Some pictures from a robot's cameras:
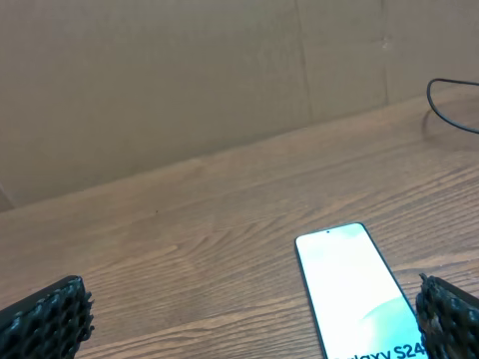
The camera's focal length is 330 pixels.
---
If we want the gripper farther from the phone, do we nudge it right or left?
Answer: left
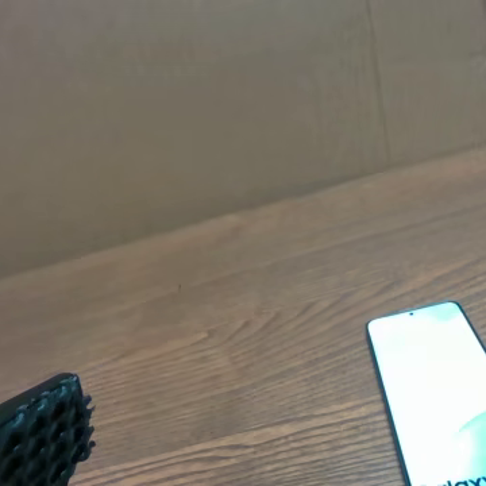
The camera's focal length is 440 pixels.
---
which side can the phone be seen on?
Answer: right
